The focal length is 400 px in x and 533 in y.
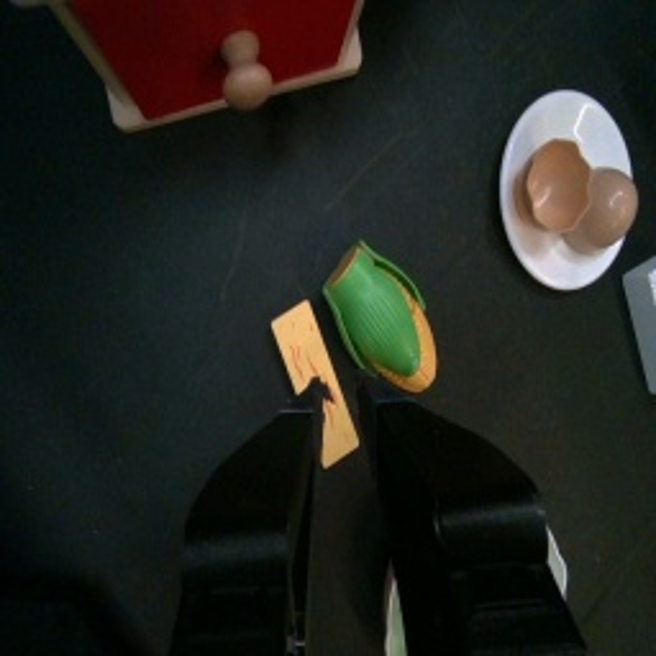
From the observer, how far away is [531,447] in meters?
0.30

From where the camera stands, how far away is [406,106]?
289 millimetres

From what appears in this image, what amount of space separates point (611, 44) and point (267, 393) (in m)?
0.33

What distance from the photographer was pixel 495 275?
29.4 centimetres

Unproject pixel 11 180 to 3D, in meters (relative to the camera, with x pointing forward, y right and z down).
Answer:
(0.251, -0.200, -0.071)

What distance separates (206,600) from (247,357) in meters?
0.20

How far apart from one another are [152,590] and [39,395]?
0.396ft

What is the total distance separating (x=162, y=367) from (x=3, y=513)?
12.1 centimetres

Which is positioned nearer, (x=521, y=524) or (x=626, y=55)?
(x=521, y=524)

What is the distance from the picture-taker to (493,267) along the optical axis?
0.964ft

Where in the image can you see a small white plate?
(524, 134)

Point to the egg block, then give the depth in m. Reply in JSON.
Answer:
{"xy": [559, 183], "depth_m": 0.280}

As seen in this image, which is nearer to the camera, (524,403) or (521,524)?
(521,524)

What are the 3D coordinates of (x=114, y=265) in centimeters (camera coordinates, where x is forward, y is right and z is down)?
(25.8, -13.9, -3.2)

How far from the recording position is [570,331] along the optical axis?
0.30 m

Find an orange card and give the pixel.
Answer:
(306, 354)

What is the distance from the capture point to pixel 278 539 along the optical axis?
0.07m

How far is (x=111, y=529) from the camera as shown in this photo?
10.32 inches

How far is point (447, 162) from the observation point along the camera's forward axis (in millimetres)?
293
